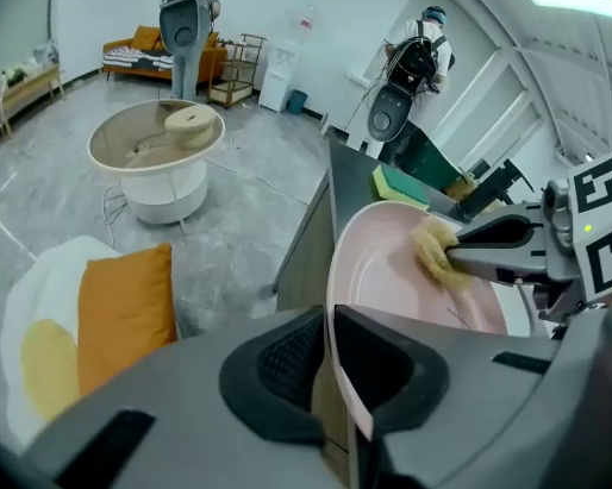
What distance separates the surface at (255, 200) from the camera? In centimetres, please. Number only.
108.7
Which has the lower depth value, the surface at (276, 83) or the surface at (463, 195)?
surface at (276, 83)
The surface at (206, 202): less than 200 cm from camera?
yes
Looking at this photo, would you say the surface at (455, 199) is nearer to the camera than the surface at (161, 170)?
no
